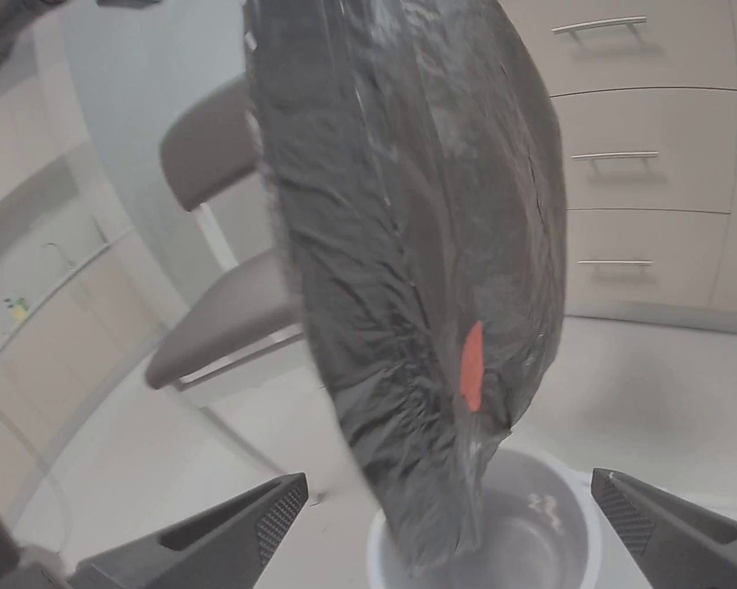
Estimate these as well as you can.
Measured from the camera, pixel (238, 118) is 56.3 cm away.
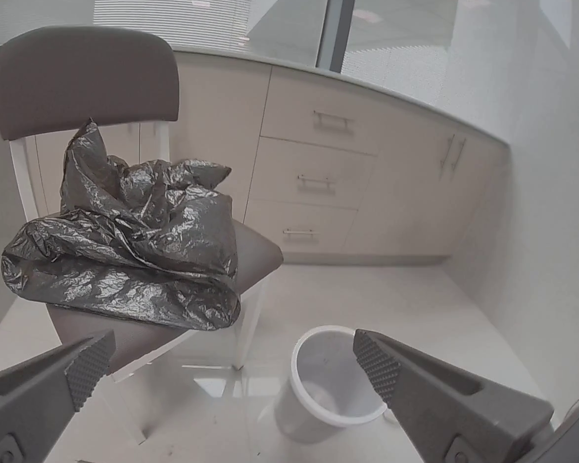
Measured from the camera, pixel (227, 212) is 40.4 cm away.
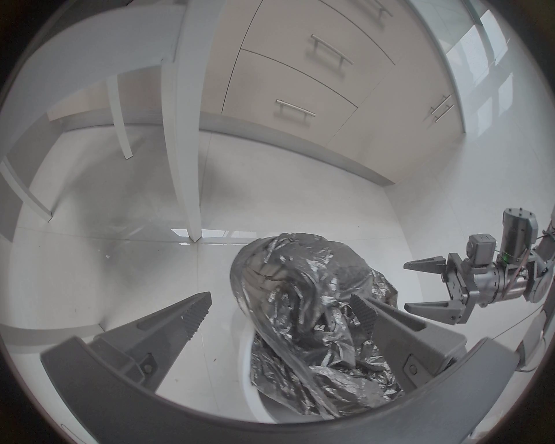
Measured from the camera, pixel (385, 119) is 47.9 cm away.
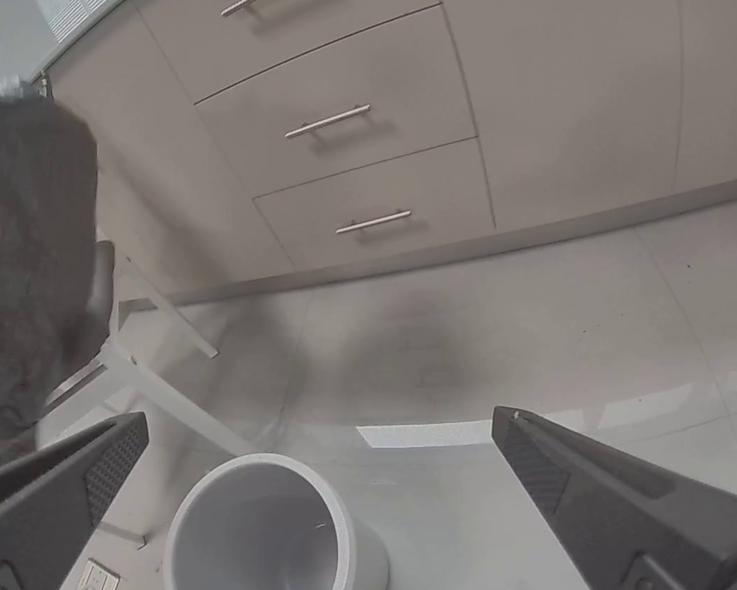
Measured from the camera, pixel (461, 226) is 71.4 cm away.
